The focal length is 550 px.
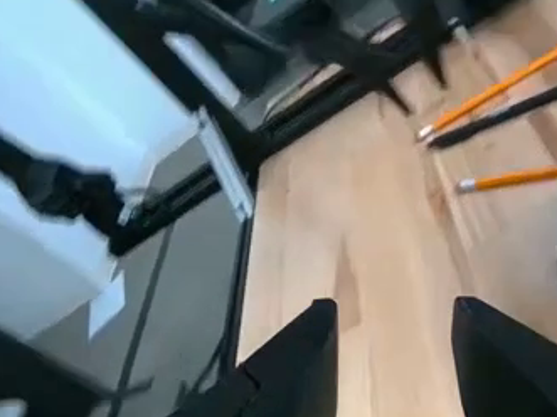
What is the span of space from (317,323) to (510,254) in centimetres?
31.5

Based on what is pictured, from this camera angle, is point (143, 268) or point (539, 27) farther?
point (143, 268)

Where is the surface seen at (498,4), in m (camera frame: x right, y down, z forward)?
(0.253, -0.235, 0.606)

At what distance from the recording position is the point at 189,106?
2.316ft

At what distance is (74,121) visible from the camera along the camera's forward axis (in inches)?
130.15

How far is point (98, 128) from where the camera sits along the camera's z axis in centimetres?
339.5

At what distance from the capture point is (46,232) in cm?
300.7

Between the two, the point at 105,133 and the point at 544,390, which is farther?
the point at 105,133

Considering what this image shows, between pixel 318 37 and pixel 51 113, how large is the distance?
3171 mm

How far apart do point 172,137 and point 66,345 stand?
1366 millimetres

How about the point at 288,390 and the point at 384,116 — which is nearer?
the point at 288,390

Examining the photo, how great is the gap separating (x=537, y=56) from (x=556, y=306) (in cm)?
28.8

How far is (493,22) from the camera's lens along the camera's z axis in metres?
0.596

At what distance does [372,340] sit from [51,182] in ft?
1.774

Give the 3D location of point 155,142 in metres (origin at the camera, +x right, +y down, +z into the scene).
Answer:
(-0.750, -0.411, 3.551)

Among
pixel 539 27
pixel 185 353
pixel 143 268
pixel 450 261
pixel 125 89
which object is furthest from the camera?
pixel 125 89

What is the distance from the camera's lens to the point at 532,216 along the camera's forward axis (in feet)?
1.222

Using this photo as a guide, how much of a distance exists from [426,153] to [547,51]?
0.491 ft

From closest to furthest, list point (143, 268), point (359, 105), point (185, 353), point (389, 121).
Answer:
point (389, 121) → point (359, 105) → point (185, 353) → point (143, 268)

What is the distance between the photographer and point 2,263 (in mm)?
2978

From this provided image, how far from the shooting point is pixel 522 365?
0.071 meters

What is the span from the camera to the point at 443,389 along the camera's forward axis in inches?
12.97

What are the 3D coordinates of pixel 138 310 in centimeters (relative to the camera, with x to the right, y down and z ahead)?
(-66.8, 49.8, 275.0)
